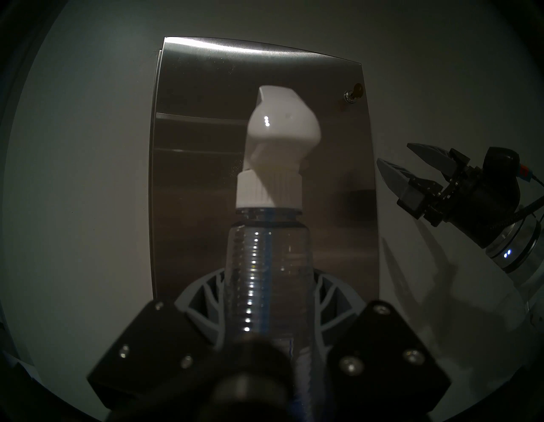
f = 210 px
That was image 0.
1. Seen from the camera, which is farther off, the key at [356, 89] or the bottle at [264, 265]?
The key
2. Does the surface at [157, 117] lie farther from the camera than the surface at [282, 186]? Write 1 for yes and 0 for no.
1
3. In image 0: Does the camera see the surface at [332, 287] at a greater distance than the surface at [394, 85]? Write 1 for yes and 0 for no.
0
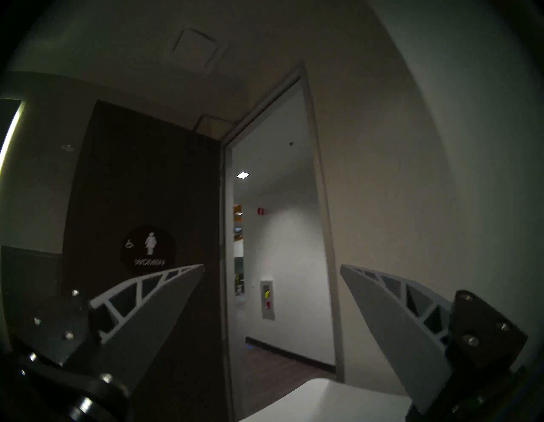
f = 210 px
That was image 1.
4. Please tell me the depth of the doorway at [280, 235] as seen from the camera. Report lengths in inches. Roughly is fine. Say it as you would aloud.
One hundred twenty-six inches
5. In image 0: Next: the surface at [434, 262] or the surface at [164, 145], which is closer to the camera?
The surface at [164, 145]
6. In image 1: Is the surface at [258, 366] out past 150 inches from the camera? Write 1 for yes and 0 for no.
0
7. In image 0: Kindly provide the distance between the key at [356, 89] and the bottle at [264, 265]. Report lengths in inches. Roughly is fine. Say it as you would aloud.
Twelve inches
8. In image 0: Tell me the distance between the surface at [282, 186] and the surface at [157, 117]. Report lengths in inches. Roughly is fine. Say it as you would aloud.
Nine inches
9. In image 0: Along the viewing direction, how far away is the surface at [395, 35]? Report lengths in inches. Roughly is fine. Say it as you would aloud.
Sixteen inches
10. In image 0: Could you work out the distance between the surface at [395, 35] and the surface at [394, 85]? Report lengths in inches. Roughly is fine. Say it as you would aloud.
Seven inches
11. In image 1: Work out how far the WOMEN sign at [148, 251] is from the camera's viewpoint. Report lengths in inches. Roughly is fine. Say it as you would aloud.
Forty-three inches
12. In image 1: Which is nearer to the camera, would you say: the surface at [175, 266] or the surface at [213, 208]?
The surface at [175, 266]
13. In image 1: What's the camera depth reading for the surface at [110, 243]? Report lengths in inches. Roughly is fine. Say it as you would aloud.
Thirty-eight inches
